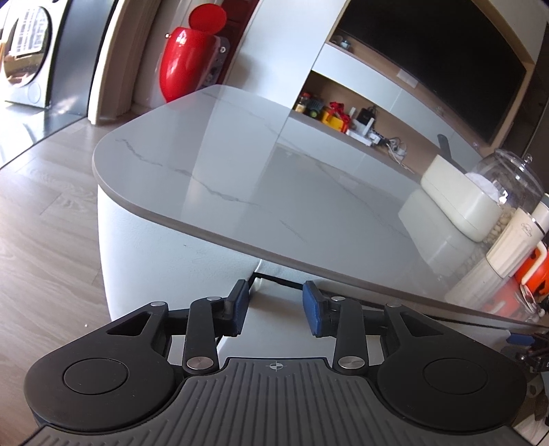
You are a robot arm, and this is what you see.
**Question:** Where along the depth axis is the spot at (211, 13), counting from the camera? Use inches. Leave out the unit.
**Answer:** 36.7

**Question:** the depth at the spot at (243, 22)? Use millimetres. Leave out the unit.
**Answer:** 1188

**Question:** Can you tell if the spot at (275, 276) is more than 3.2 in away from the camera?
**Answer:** Yes

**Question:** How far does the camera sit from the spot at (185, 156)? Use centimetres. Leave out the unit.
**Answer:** 19.9

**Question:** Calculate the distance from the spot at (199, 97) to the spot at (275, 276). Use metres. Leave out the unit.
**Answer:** 0.350

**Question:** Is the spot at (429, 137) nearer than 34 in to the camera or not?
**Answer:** No

